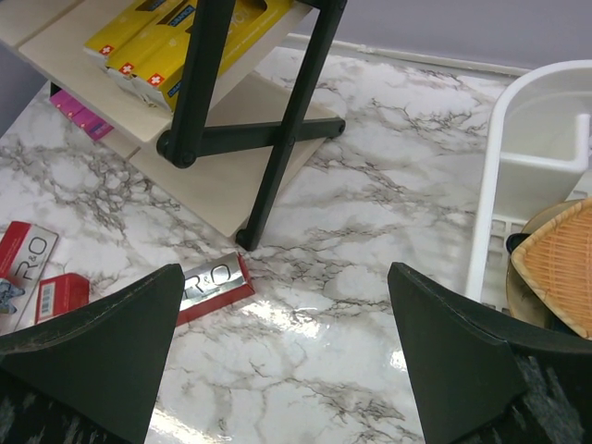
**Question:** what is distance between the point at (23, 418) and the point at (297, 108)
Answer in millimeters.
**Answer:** 374mm

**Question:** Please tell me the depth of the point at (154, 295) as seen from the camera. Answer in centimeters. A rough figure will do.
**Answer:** 12cm

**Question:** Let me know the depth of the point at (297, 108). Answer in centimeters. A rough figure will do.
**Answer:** 40cm

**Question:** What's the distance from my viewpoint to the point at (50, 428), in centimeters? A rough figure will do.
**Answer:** 7cm

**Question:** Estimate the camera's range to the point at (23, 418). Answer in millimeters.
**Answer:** 64mm

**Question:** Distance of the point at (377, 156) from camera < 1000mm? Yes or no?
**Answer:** yes

